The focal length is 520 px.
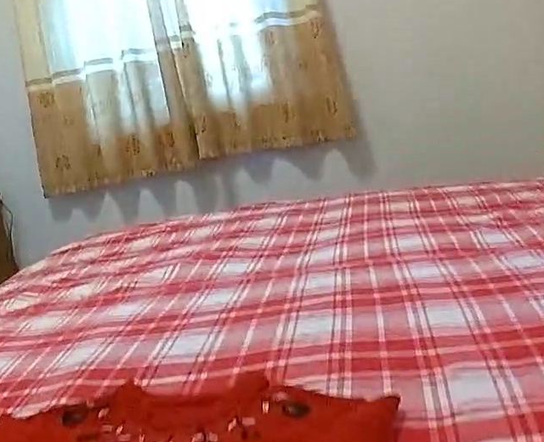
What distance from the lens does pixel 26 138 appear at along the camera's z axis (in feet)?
8.070

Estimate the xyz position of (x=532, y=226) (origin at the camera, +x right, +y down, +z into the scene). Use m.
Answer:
(0.493, -0.015, 0.906)

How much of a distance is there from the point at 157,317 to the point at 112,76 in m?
1.821

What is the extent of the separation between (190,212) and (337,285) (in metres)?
1.751

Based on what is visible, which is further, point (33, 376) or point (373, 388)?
point (33, 376)

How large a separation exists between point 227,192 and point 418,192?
46.26 inches

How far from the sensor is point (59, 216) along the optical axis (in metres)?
2.525

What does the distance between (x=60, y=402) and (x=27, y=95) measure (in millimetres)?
2229

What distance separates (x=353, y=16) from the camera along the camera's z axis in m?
2.132

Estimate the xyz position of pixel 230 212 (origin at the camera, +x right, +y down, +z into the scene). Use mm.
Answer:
(-116, -26, 1479)

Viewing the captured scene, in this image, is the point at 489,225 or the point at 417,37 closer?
the point at 489,225

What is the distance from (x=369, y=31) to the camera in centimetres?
213.7

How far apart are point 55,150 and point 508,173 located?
2.098 metres

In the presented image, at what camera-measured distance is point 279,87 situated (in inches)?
86.42

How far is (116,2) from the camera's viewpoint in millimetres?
2208

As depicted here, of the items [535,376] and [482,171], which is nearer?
[535,376]

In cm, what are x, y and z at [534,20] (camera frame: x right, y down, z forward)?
(115.2, -96.2, 199.9)

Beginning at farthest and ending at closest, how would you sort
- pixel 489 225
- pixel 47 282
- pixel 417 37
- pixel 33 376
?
1. pixel 417 37
2. pixel 47 282
3. pixel 489 225
4. pixel 33 376

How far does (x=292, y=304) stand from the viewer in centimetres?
71.3

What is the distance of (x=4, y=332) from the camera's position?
32.10 inches

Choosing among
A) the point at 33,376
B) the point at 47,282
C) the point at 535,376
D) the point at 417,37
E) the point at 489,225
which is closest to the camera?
the point at 535,376

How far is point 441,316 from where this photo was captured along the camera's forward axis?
1.959ft

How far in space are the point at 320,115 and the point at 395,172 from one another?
40.6cm
